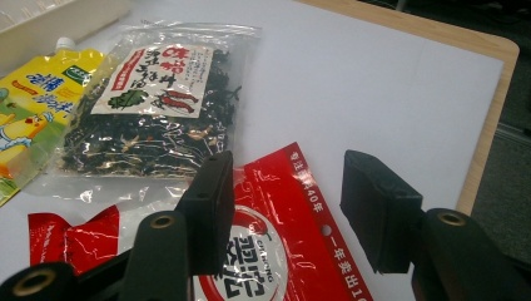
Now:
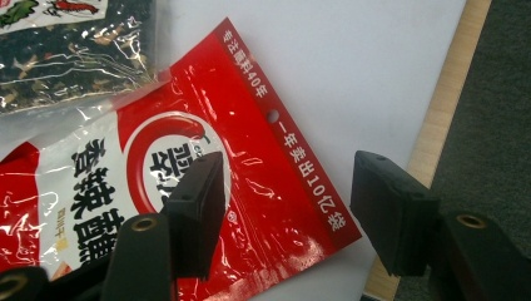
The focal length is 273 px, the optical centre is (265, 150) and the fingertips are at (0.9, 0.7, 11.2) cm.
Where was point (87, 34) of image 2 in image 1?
[183, 128]
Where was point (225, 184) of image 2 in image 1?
[281, 280]
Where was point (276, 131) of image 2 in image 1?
[327, 243]
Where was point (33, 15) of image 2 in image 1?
[143, 104]
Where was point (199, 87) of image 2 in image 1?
[265, 190]
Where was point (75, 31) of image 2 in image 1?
[175, 124]
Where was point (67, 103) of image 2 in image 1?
[153, 179]
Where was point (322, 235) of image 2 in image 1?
out of view
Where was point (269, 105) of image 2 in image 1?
[324, 221]
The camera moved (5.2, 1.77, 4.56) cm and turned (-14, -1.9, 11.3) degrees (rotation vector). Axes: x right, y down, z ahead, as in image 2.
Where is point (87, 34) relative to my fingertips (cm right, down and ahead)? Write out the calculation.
Match in image 1: (183, 128)
Lens distortion: small
With the camera's turn undone = (183, 128) rotated by (14, 1.9, -11.3) degrees = (180, 76)
Parallax in x = 180 - 87 = 93 px
Pixels from centre = 180 - 265 = -85 px
Depth = (focal length × move right - pixels from centre × move ahead) / parallax = (273 × 5.2 - (-85) × 4.56) / 93 = (1419.6 - (-387.6)) / 93 = 1807.2 / 93 = 19.4 cm
Right of the camera ≈ -12.8 cm
Down from the camera ≈ -8.4 cm
From the fingertips = (right, down, depth) - fingertips = (-12.8, -8.4, 19.4) - (0.9, 0.7, 11.2) = (-13.7, -9.1, 8.2) cm
Between the fingers? no
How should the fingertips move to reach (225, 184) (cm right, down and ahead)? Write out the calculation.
Match in image 1: (281, 280)
Lens distortion: small
With the camera's turn undone = (281, 280) rotated by (14, 1.9, -11.3) degrees = (306, 200)
Parallax in x = 306 - 225 = 81 px
Pixels from centre = 306 - 265 = 41 px
Depth = (focal length × move right - pixels from centre × move ahead) / parallax = (273 × 5.2 - 41 × 4.56) / 81 = (1419.6 - 186.96) / 81 = 1232.64 / 81 = 15.2 cm
Right of the camera = (x - centre x) × depth / focal length = (225 - 265) × 15.2 / 273 = -2.2 cm
Down from the camera = (y - centre y) × depth / focal length = (184 - 150) × 15.2 / 273 = 1.9 cm
From the fingertips = (right, down, depth) - fingertips = (-2.2, 1.9, 15.2) - (0.9, 0.7, 11.2) = (-3.1, 1.2, 4.0) cm
Between the fingers? no
